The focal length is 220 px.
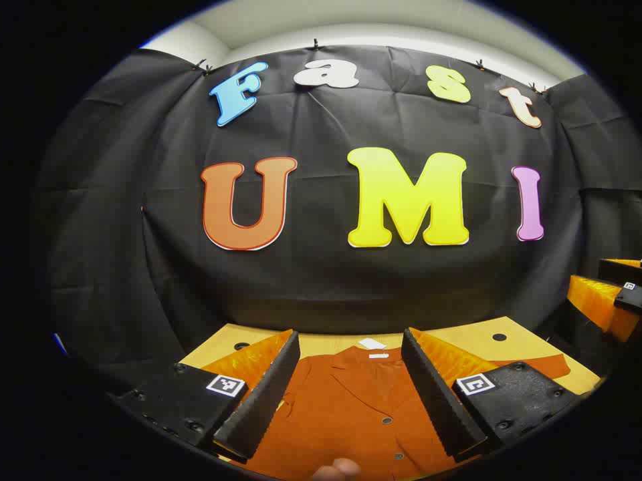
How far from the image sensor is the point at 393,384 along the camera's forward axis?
0.368m

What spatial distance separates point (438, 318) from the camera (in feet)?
1.870

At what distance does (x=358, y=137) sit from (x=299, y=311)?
2.022ft

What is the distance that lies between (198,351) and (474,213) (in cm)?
97.7

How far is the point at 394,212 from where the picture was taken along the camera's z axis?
53.2 centimetres

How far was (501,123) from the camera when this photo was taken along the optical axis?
0.452 meters

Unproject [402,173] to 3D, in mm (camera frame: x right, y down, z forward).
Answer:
(214, -210, 525)

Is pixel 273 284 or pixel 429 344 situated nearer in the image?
pixel 429 344

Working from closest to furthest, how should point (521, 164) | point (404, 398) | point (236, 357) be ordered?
1. point (236, 357)
2. point (404, 398)
3. point (521, 164)

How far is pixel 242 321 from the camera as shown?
69.5 cm

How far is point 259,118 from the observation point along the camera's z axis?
2.022 ft

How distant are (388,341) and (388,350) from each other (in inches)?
2.07

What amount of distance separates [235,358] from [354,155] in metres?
0.587

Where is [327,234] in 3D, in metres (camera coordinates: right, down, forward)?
(0.017, -0.019, 0.571)

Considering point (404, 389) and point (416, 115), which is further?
point (416, 115)

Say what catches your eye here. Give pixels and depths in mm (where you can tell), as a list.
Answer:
- bench [463,332]: 561 mm
- shirt [356,414]

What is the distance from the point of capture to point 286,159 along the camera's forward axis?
59.8 cm

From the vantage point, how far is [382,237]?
54.2 centimetres
